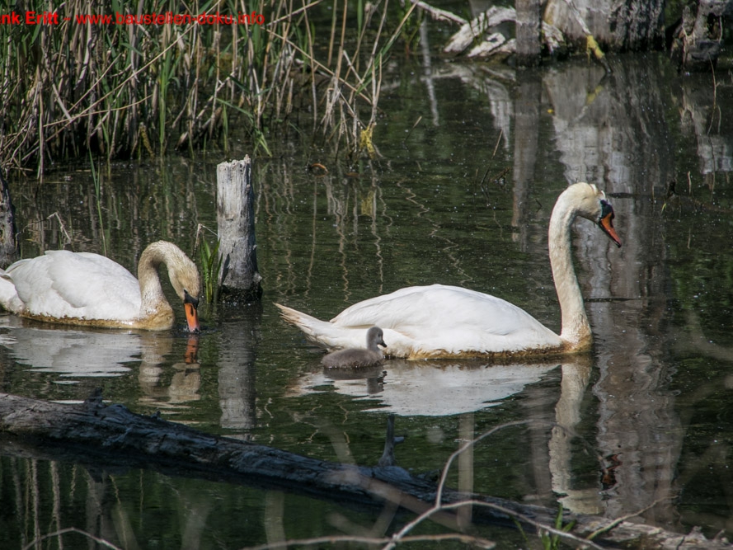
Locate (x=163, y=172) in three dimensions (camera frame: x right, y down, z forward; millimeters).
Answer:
(-2133, -1075, 22456)

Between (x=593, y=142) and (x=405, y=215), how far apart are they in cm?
635

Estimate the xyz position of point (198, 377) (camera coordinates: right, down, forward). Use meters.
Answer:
(-1.01, 0.61, 12.76)

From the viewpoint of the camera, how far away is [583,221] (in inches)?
793

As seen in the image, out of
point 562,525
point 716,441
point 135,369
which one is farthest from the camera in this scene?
point 135,369

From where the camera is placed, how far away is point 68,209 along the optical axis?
65.9ft

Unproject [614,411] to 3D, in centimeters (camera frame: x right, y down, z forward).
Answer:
(135, 74, 1163)

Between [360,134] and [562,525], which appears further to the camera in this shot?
[360,134]

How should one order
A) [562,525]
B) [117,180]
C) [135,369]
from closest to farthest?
[562,525] < [135,369] < [117,180]

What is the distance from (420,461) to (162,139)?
12.1 metres

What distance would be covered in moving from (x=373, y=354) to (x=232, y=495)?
3.70 m

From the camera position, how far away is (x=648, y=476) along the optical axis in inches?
387

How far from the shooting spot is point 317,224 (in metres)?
19.2

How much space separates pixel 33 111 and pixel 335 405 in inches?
332

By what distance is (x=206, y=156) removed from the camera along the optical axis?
2376cm

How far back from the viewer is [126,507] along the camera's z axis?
931cm

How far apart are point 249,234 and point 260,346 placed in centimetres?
179

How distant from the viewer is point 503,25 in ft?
125

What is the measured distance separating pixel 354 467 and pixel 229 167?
6367 mm

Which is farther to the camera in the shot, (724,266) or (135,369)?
(724,266)

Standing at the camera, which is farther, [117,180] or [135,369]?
[117,180]

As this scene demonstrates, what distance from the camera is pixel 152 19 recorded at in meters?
20.3

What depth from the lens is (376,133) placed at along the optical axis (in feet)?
85.2
